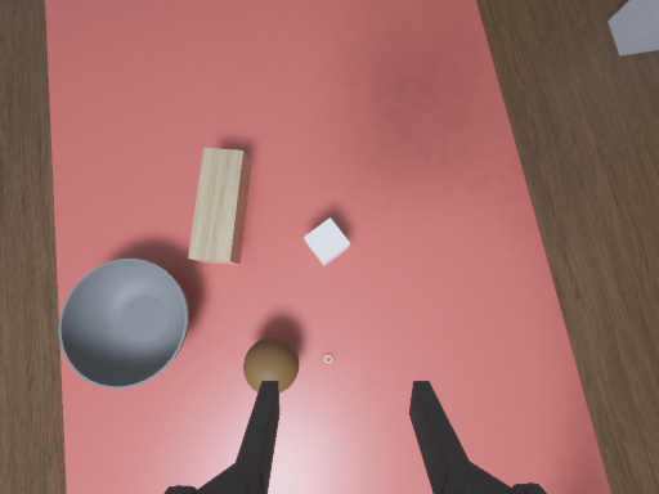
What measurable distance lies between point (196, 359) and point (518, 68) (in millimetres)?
1744

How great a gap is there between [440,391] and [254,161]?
1.327 ft

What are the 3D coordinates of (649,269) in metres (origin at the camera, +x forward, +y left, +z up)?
(1.312, -1.320, -0.093)

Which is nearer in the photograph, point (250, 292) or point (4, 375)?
point (250, 292)

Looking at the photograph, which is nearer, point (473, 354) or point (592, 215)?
point (473, 354)

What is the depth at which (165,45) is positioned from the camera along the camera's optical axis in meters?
0.49

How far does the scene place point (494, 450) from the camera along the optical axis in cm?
40.3

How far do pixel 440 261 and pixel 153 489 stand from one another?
0.47 meters

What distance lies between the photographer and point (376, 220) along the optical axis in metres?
0.45

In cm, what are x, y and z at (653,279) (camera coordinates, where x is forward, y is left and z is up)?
(130.6, -132.9, -13.5)

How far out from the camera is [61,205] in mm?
447

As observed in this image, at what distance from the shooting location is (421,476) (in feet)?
1.31

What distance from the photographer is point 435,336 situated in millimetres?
424

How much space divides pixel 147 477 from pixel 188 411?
91 millimetres

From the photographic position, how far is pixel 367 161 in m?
0.46

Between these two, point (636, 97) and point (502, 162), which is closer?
point (502, 162)

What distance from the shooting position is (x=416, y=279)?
1.428 ft
